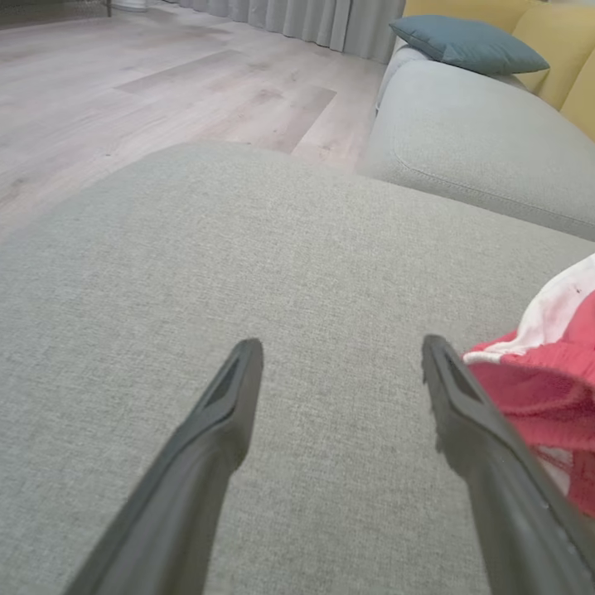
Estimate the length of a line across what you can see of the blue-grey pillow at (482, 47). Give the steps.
Real size ≈ 64.8 cm
Edges: (392, 22), (548, 66)
Apparent size = √((548 - 392)² + (66 - 22)²) = 162 px
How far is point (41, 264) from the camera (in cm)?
24.1
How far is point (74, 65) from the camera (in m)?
1.561
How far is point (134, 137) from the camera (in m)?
1.213
